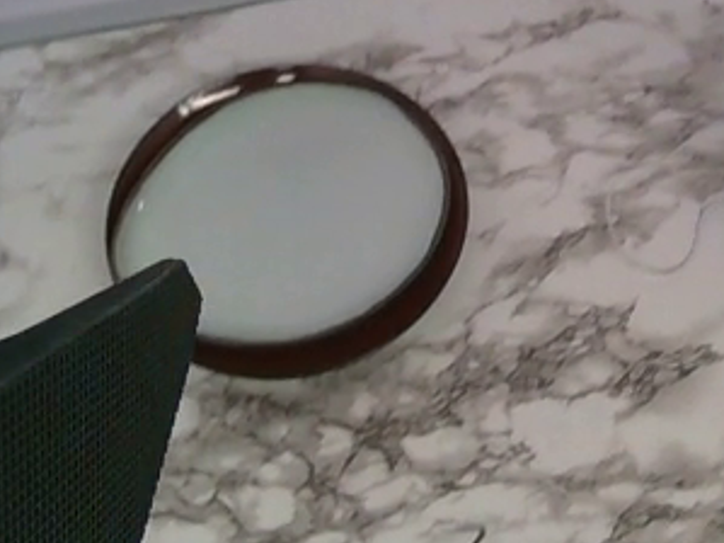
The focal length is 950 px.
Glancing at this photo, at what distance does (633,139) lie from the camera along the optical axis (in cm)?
58.6

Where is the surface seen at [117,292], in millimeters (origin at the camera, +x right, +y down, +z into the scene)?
(-33, 2, 135)

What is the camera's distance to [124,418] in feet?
0.424

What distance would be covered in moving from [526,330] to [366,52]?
0.223 meters

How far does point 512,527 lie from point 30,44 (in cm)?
44.4

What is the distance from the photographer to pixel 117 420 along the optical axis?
0.415ft

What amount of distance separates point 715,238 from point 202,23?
1.214 feet

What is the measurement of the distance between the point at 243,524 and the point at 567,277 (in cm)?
22.0

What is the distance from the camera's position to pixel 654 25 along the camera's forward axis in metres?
0.626

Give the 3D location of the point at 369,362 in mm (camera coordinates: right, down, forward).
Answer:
(5, 49, 535)

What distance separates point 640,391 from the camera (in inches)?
20.25

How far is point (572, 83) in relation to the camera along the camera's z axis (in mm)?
609

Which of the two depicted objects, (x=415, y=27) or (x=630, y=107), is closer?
(x=630, y=107)

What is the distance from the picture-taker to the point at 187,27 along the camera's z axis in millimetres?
653

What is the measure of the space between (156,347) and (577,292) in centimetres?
43.3

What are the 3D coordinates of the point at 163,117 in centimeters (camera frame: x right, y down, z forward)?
(-11.8, -9.3, 58.4)

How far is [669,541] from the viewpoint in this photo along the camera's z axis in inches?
18.88

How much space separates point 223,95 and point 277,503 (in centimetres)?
24.0

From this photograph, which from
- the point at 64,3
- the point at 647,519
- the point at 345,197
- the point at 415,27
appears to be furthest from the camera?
the point at 64,3

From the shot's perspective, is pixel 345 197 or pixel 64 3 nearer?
pixel 345 197

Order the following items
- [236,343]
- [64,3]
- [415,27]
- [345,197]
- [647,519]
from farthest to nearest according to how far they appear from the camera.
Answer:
[64,3] > [415,27] > [345,197] > [236,343] > [647,519]

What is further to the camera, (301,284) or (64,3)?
(64,3)

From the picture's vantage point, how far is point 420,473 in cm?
50.6
